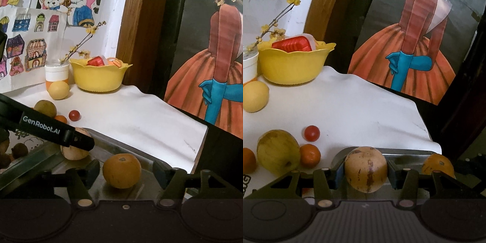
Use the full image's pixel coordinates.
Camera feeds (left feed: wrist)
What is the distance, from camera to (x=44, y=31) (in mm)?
329

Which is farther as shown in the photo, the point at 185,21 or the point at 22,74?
the point at 185,21

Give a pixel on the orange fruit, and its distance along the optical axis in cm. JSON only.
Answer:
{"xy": [122, 170], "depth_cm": 14.9}

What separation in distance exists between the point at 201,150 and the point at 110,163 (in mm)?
222

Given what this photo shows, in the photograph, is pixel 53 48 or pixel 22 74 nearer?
pixel 22 74

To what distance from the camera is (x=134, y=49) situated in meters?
0.510

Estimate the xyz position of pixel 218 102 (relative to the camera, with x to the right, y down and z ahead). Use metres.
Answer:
(0.463, -0.099, 0.548)

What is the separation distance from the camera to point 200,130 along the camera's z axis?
13.70 inches

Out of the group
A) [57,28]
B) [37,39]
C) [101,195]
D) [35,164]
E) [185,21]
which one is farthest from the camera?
[185,21]

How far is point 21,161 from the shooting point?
161mm

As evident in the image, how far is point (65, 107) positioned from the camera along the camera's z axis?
0.347 m

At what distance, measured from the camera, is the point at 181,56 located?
1.919 ft

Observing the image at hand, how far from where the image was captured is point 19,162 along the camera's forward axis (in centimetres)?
15.9

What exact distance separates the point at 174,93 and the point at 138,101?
0.336 m

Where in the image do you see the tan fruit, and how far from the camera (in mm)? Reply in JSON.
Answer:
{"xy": [76, 152], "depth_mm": 185}

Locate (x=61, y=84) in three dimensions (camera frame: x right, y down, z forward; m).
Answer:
(-0.171, -0.105, 0.364)

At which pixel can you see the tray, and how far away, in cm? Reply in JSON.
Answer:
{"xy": [31, 164], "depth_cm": 16.9}

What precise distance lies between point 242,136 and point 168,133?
54.9cm

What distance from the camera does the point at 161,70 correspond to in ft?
2.221

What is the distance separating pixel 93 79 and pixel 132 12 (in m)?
0.335

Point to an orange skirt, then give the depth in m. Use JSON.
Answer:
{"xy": [223, 105], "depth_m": 0.537}
